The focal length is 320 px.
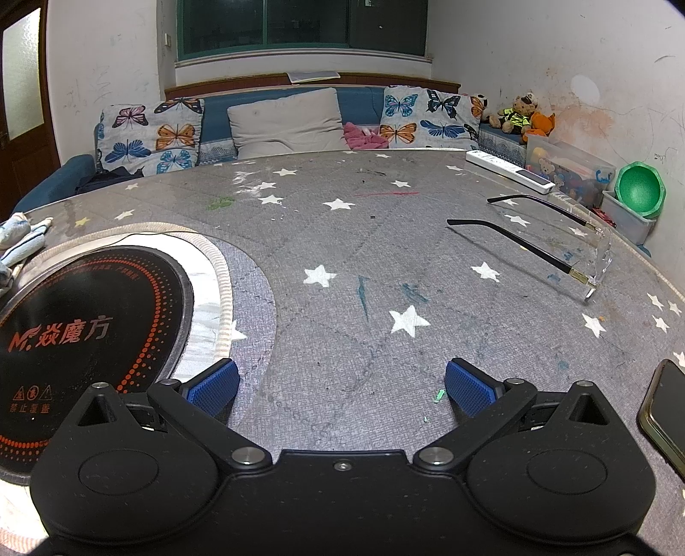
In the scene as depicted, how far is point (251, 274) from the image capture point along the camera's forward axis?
0.208 metres

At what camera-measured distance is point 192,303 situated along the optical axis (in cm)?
18.8

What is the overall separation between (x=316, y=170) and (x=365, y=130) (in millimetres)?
1494

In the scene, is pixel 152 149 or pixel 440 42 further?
pixel 440 42

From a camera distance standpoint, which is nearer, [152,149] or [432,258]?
[432,258]

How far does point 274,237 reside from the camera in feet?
0.810

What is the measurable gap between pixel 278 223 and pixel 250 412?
0.176 metres

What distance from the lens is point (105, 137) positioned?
1190 millimetres

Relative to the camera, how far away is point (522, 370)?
0.148 metres

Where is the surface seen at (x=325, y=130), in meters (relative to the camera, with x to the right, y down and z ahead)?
(-0.097, -0.828, 1.534)

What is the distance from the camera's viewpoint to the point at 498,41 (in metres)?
1.427

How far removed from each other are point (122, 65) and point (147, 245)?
1.922 m

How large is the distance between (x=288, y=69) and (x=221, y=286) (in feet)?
7.778

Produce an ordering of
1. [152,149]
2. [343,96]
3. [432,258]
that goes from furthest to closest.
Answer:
[343,96] → [152,149] → [432,258]

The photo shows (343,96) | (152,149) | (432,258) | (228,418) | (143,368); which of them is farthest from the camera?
(343,96)

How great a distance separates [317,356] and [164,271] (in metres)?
0.143

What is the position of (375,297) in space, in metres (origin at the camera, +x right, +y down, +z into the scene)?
(0.019, 0.005, 0.193)

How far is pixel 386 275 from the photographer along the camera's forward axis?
0.210m

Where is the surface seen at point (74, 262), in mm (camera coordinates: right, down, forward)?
(-257, -25, 224)

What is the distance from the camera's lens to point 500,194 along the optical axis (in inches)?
13.84

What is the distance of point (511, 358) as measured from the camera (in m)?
0.154

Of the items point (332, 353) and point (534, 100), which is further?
point (534, 100)

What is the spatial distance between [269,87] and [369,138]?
2.175 feet
